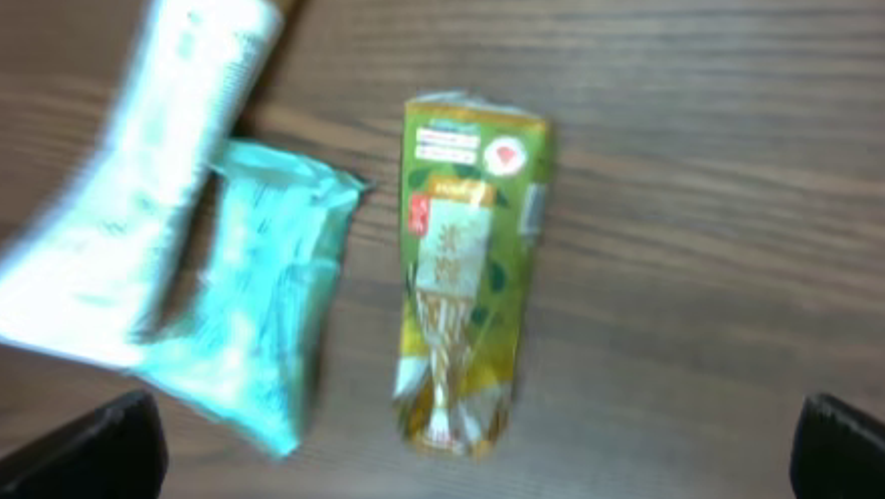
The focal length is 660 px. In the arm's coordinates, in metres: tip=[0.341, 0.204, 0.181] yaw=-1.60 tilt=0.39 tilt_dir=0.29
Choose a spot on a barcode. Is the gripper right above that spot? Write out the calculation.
Barcode: at (532, 214)
Spot straight below the gripper: (530, 255)
Offset right in the image ≈ 0.001 m
Offset up in the image ≈ 0.017 m
Image right, in the arm's axes = (cos(yaw), sin(yaw)) = (cos(-1.60), sin(-1.60)) = (-0.029, -1.000)
Image up, in the arm's axes = (-sin(yaw), cos(yaw)) = (1.000, -0.029)
Move = offset right × image right + offset up × image up = 0.001 × (-0.029, -1.000) + 0.017 × (1.000, -0.029) = (0.017, -0.001) m
Goal = tip + move = (0.341, 0.204) + (0.017, -0.001) = (0.358, 0.203) m
Distance to move = √(0.017² + (-0.001)²) = 0.017 m
Lined up (within 0.02 m)? 0.017 < 0.02, so yes
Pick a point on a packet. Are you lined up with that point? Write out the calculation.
Packet: at (477, 143)
Spot straight below the gripper: (530, 255)
Offset right in the image ≈ -0.019 m
Offset up in the image ≈ 0.043 m
Image right, in the arm's axes = (cos(yaw), sin(yaw)) = (cos(-1.60), sin(-1.60)) = (-0.029, -1.000)
Image up, in the arm's axes = (-sin(yaw), cos(yaw)) = (1.000, -0.029)
Move = offset right × image right + offset up × image up = -0.019 × (-0.029, -1.000) + 0.043 × (1.000, -0.029) = (0.044, 0.018) m
Goal = tip + move = (0.341, 0.204) + (0.044, 0.018) = (0.385, 0.222) m
Distance to move = √(0.044² + 0.018²) = 0.048 m
Lined up (within 0.02 m)? 0.048 ≥ 0.02, so no
